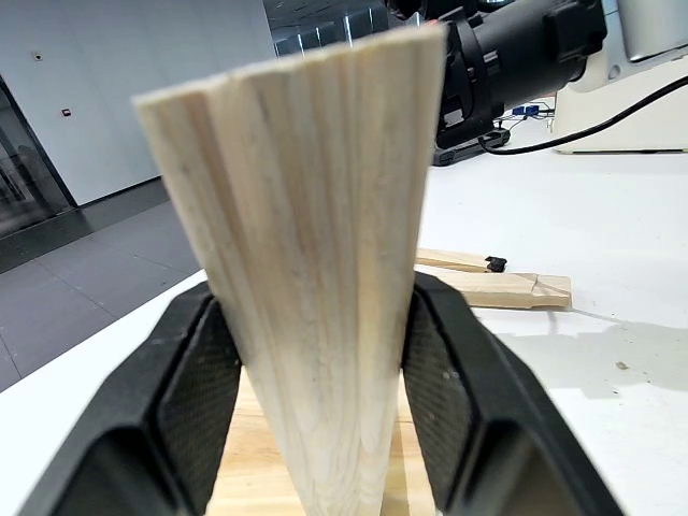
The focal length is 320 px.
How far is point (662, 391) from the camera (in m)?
0.20
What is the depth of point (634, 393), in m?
0.20
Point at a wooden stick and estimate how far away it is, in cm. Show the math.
Position in the image: (492, 290)
Endpoints: (491, 306), (494, 274)
Size in the image = √((494 - 491)² + (306 - 274)²) = 32 px
Real size ≈ 2.9 cm
Distance from the camera = focal length × real size / size in the image = 320 × 2.9 / 32 = 29.0 cm
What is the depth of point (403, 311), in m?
0.07
